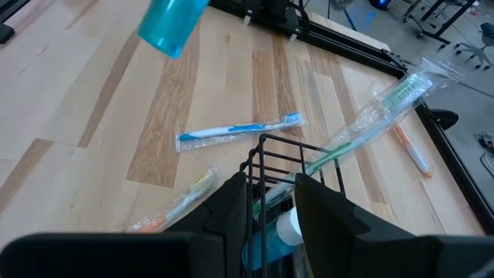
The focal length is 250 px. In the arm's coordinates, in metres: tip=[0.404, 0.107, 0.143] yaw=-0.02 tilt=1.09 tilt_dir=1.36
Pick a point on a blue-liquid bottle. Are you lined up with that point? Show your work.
Blue-liquid bottle: at (172, 15)
Spot straight below the gripper: (199, 266)
Offset right in the picture: about -0.061 m
Offset up in the picture: about 0.093 m
Picture right, in the arm's axes = (cos(yaw), sin(yaw)) = (cos(-0.02), sin(-0.02)) = (1.000, -0.020)
Picture up, in the arm's axes = (-sin(yaw), cos(yaw)) = (0.020, 1.000)
Move = offset right * picture right + offset up * picture up = -0.061 * (1.000, -0.020) + 0.093 * (0.020, 1.000) = (-0.059, 0.094) m
New position = tip + move = (0.404, 0.107) + (-0.059, 0.094) = (0.345, 0.201) m
Distance to move = sqrt((-0.059)^2 + 0.094^2) = 0.111 m
Lined up (within 0.02 m)? 0.111 >= 0.02, so no
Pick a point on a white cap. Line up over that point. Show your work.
White cap: at (287, 223)
Spot straight below the gripper: (199, 266)
Offset right in the picture: about 0.040 m
Offset up in the picture: about 0.009 m
Picture right, in the arm's axes = (cos(yaw), sin(yaw)) = (cos(-0.02), sin(-0.02)) = (1.000, -0.020)
Picture up, in the arm's axes = (-sin(yaw), cos(yaw)) = (0.020, 1.000)
Move = offset right * picture right + offset up * picture up = 0.040 * (1.000, -0.020) + 0.009 * (0.020, 1.000) = (0.040, 0.008) m
New position = tip + move = (0.404, 0.107) + (0.040, 0.008) = (0.444, 0.115) m
Distance to move = sqrt(0.040^2 + 0.008^2) = 0.041 m
Lined up before moving (within 0.02 m)? 0.041 >= 0.02, so no
